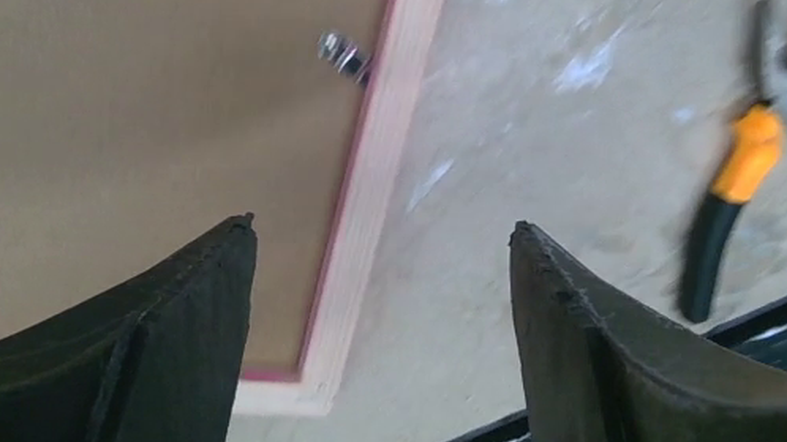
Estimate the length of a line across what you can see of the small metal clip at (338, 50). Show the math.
Real size ≈ 1.9 cm
Edge pixels: (320, 37), (368, 74)
Size in the image = sqrt((368 - 320)^2 + (74 - 37)^2) = 61 px
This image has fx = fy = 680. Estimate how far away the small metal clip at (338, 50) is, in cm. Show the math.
Distance from the camera = focal length * real size / size in the image = 680 * 1.9 / 61 = 21.2 cm
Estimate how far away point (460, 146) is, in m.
0.238
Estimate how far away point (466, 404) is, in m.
0.279
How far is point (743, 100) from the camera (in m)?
0.264
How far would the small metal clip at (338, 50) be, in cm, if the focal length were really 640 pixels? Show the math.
Distance from the camera = focal length * real size / size in the image = 640 * 1.9 / 61 = 19.9 cm
